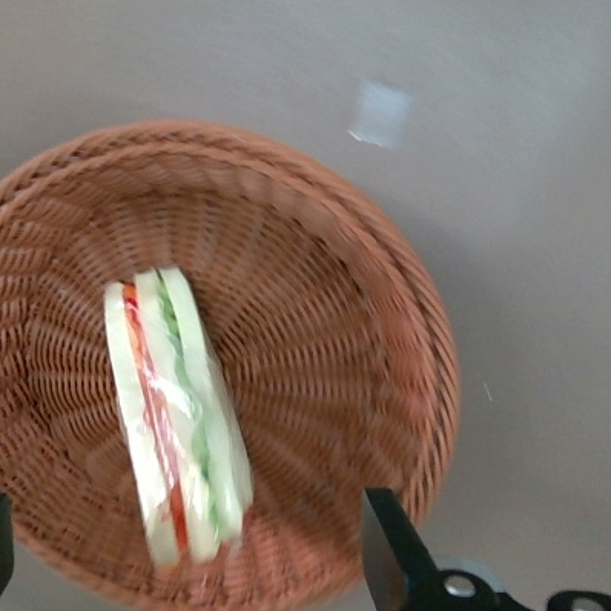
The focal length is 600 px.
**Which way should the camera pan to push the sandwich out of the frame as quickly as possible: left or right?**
right

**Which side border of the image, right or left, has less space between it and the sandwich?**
left

